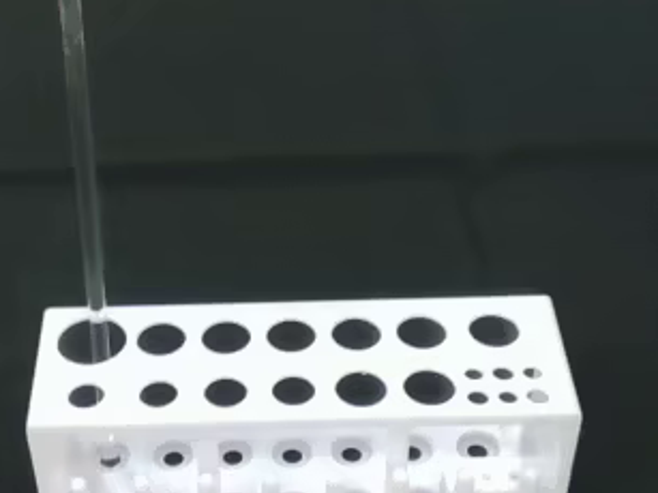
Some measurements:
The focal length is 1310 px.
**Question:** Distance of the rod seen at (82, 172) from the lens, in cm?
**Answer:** 57.5 centimeters

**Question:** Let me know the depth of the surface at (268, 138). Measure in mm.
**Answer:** 826 millimeters

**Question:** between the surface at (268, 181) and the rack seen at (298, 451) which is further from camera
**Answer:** the surface at (268, 181)

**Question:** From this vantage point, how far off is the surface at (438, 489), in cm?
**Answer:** 56.7 centimeters

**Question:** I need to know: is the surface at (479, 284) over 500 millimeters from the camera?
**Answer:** yes

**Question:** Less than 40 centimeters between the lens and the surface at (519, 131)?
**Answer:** no

